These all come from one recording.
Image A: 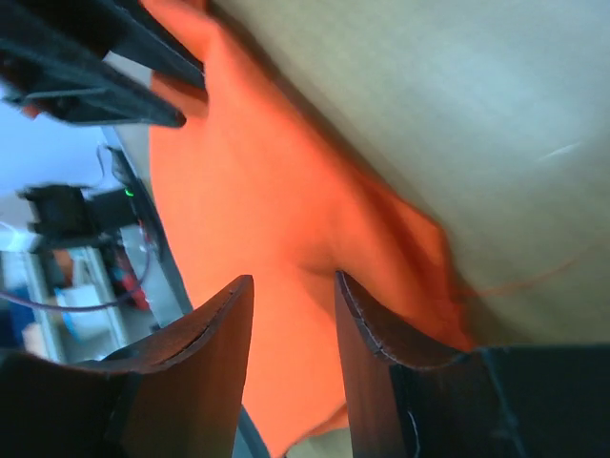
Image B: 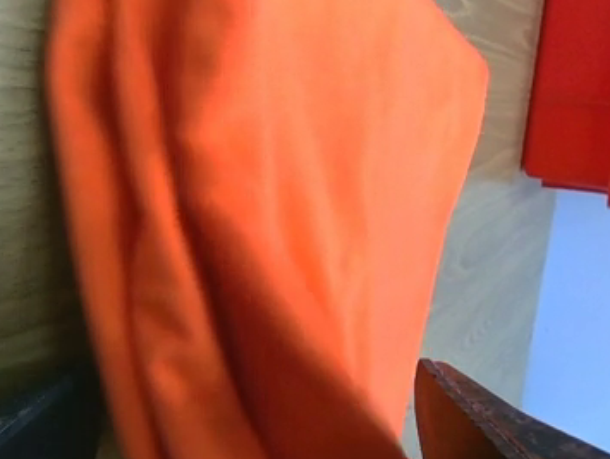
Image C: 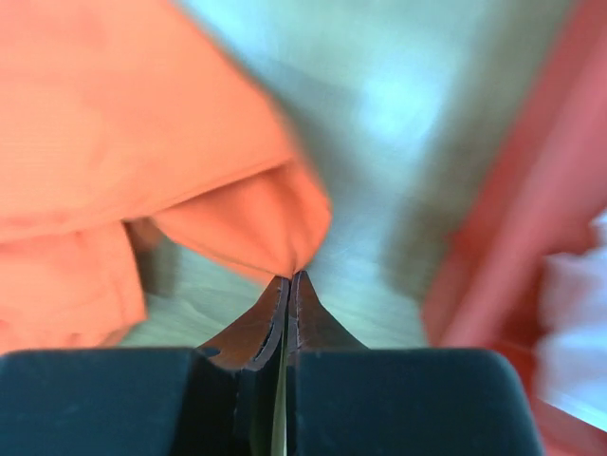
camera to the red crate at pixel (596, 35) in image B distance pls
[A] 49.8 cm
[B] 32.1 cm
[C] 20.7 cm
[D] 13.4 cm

A

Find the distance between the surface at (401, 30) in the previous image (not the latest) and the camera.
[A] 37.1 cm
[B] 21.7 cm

B

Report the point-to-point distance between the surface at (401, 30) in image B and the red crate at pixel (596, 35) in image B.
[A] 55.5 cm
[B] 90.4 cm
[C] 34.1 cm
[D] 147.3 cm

C

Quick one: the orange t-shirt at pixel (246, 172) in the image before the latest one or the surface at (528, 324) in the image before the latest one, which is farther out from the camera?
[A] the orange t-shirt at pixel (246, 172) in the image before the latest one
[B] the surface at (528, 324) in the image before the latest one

B

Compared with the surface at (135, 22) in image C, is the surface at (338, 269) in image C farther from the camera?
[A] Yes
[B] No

A

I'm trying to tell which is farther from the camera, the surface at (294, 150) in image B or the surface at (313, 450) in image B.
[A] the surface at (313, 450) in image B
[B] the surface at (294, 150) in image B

B

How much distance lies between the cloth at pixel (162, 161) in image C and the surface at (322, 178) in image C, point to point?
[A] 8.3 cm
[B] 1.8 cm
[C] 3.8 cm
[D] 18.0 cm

A

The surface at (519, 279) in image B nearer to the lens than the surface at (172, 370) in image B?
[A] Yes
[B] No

B

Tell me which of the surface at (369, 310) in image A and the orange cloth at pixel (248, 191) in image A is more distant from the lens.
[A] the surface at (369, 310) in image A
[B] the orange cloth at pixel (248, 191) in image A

B

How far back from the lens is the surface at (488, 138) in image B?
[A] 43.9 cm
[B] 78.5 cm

A

